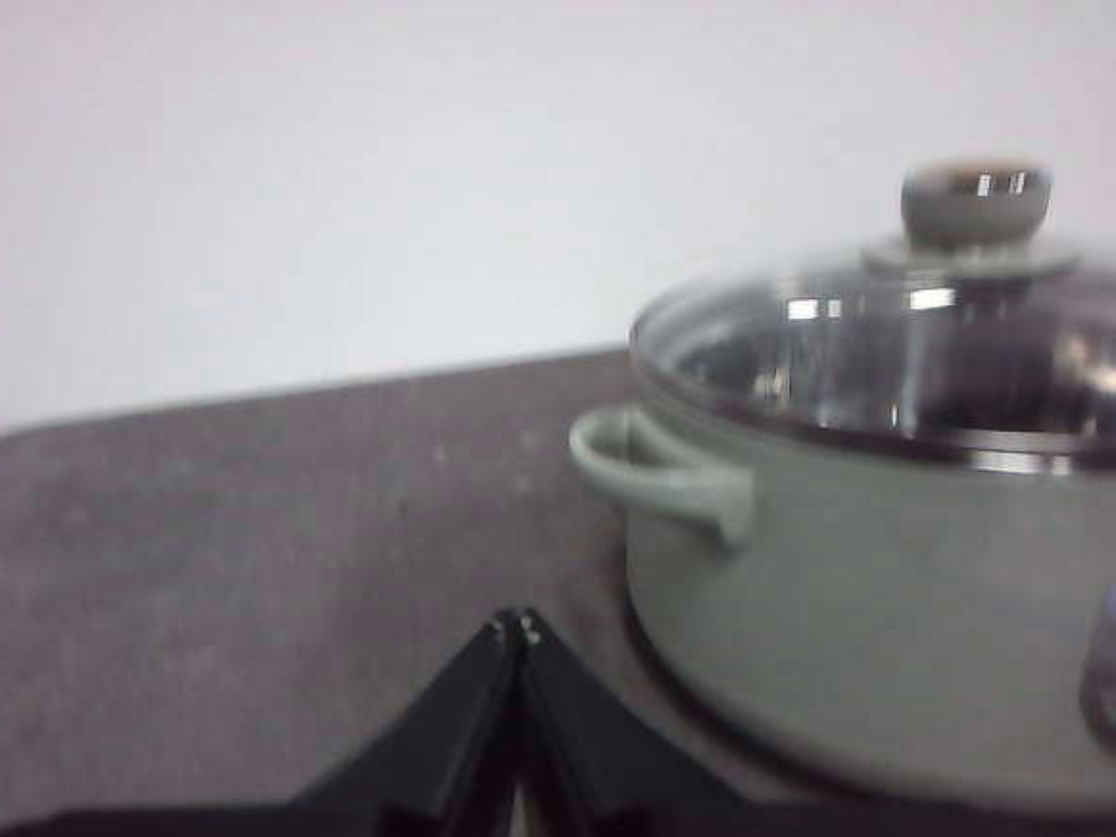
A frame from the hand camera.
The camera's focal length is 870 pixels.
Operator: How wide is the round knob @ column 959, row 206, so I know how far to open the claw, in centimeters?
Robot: Close to 2.7 centimeters.
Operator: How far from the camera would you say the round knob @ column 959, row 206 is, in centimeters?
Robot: 28.8 centimeters from the camera.
